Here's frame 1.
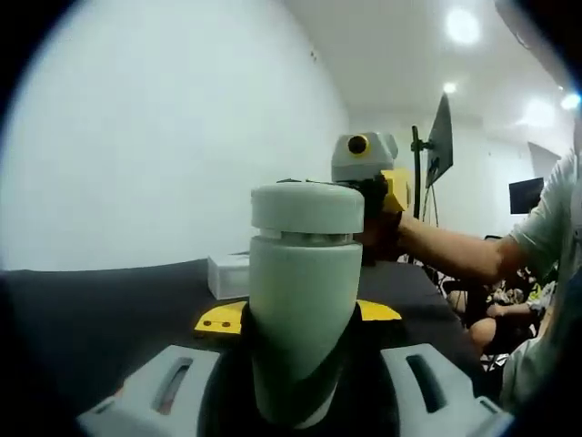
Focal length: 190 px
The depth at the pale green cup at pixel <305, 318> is 7.6 centimetres.
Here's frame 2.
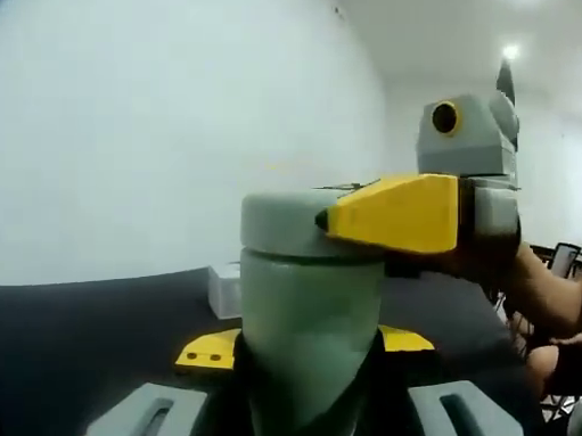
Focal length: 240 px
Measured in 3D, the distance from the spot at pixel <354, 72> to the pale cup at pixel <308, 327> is 173.8 centimetres.
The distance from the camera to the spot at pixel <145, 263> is 45.9 centimetres.
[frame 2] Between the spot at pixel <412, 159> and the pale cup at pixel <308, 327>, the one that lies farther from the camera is the spot at pixel <412, 159>.
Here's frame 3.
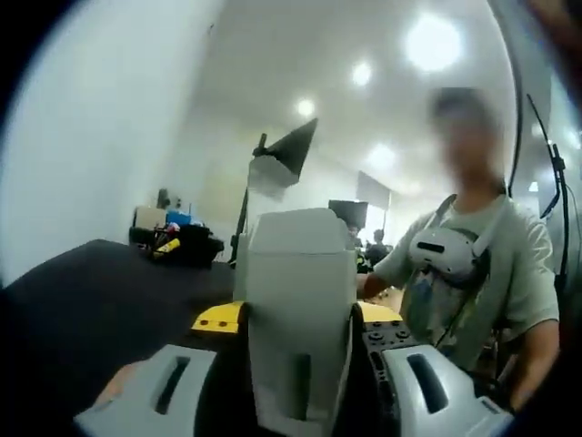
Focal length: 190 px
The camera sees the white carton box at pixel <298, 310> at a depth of 9.2 centimetres.
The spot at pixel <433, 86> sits 131.2 centimetres from the camera.
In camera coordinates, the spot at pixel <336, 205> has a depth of 269.4 centimetres.
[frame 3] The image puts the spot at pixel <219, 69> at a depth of 148.0 centimetres.
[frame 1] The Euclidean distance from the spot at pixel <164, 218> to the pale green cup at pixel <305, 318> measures 51.3 centimetres.
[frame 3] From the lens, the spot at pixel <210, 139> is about 212.3 centimetres away.
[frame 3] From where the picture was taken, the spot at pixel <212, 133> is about 212.5 centimetres away.
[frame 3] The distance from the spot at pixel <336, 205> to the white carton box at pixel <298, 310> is 268.0 centimetres.
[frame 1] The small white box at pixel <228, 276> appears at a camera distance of 30.4 centimetres.
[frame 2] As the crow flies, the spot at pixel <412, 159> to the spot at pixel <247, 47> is 200.9 centimetres.
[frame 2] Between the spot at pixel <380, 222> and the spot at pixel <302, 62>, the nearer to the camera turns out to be the spot at pixel <380, 222>.
